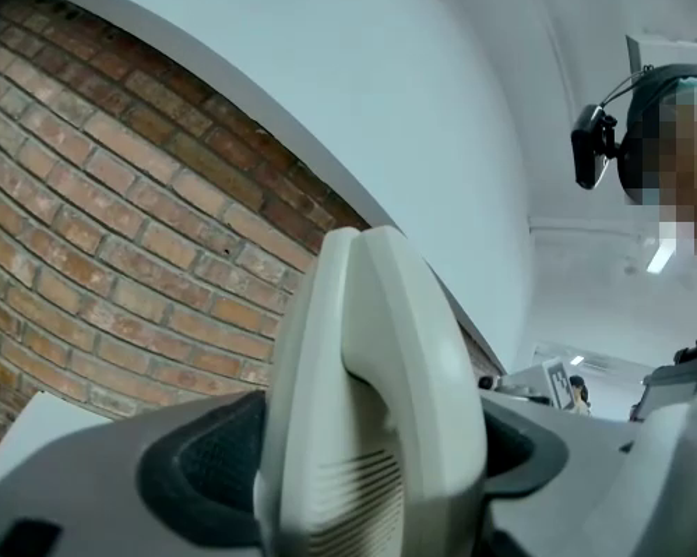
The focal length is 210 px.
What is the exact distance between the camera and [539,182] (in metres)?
1.263

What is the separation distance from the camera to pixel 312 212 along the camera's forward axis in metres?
0.501

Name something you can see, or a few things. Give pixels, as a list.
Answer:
- handset [362,455]

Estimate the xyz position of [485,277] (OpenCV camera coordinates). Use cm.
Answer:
(63.9, -1.3, 87.4)

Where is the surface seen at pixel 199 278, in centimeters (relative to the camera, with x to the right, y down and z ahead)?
(-29.3, -0.3, 37.1)

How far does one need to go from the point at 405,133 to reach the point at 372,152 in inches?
5.50

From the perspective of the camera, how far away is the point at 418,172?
49.5cm

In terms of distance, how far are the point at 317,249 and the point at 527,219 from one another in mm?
1875

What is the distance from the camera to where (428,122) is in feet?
1.631

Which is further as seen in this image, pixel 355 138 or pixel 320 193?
pixel 320 193

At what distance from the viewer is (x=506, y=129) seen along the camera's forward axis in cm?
89.9

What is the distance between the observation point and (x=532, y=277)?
199.6 cm

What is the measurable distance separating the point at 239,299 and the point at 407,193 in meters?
0.450

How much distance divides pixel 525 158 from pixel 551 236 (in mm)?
1102

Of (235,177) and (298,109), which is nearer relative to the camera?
(298,109)

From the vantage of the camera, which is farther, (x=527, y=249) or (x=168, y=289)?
(x=527, y=249)

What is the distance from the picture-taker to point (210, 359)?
0.389m

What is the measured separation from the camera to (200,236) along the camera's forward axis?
36.5 centimetres
